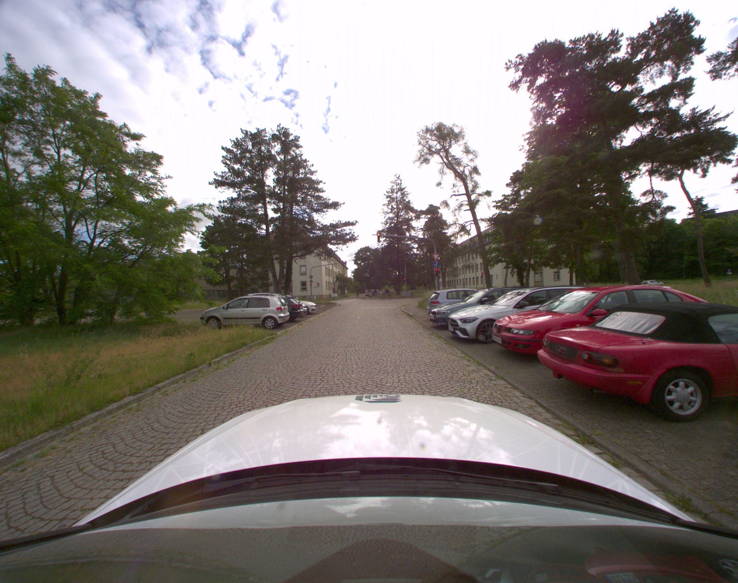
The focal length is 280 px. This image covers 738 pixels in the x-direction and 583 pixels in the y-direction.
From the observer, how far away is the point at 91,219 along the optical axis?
10.4 meters

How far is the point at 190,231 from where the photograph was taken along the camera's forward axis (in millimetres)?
13537

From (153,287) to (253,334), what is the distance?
16.2 ft

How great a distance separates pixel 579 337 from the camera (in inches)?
145

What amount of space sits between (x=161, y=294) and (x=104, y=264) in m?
3.50

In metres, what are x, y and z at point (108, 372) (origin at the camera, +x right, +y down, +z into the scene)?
(-5.43, 1.66, 5.64)

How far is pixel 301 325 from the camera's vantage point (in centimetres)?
1409

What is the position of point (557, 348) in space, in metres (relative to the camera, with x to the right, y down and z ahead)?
(2.60, 0.82, 3.92)

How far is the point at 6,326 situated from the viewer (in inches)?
384

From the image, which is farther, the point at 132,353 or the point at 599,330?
the point at 132,353

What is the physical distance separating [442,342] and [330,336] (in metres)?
3.68

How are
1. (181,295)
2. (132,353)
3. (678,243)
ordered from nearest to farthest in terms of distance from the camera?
(132,353)
(181,295)
(678,243)

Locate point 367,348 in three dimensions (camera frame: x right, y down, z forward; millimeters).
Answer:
(-174, 1542, 7422)

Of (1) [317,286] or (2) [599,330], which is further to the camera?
(1) [317,286]

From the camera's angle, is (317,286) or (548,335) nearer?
(548,335)

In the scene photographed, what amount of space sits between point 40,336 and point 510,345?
1406 centimetres

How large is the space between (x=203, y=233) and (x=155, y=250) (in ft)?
9.80

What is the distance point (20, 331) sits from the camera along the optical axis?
984 centimetres

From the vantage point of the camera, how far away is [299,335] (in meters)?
10.2

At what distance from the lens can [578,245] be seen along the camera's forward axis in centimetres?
1234

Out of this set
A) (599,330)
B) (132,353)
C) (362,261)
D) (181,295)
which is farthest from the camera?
(362,261)

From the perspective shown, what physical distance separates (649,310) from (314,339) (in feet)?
25.9

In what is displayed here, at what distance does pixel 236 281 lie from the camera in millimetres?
51587
